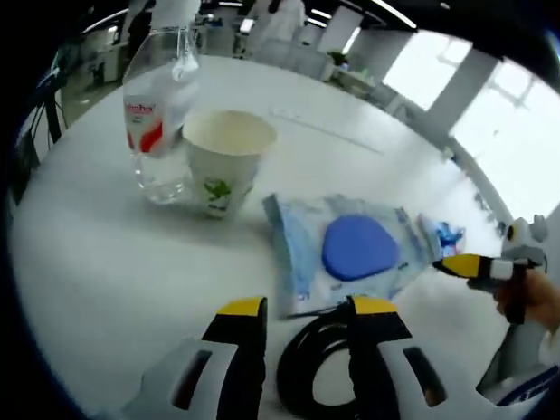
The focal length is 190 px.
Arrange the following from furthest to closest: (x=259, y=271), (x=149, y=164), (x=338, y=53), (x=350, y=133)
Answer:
(x=338, y=53)
(x=350, y=133)
(x=149, y=164)
(x=259, y=271)

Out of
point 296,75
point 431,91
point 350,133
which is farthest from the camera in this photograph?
point 431,91

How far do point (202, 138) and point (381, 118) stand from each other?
0.848m

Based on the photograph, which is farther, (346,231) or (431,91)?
(431,91)

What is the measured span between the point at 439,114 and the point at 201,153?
3.180 m

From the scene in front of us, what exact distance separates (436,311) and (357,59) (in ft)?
17.992

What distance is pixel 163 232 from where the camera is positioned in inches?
5.94

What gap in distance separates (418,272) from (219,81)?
598 millimetres

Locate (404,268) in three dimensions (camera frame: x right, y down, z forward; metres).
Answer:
(0.154, 0.073, 0.194)

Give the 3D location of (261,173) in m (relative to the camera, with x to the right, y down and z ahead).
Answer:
(-0.024, -0.045, 0.233)

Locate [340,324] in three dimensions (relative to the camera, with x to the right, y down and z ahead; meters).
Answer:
(0.050, 0.098, 0.138)

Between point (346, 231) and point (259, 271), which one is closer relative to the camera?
point (259, 271)

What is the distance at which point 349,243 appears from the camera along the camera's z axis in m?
0.191

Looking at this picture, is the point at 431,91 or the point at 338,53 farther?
the point at 338,53

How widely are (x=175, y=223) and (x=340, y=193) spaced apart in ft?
0.688

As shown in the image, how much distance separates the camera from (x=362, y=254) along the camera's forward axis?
186 mm

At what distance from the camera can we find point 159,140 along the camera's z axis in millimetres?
110

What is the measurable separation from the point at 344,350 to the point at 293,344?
0.051m

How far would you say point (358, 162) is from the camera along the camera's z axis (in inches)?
13.17

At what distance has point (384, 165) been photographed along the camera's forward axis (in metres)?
0.376

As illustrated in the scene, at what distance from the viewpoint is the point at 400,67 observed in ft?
8.176

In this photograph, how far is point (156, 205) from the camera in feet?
0.537

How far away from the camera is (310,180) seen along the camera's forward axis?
25.3 centimetres
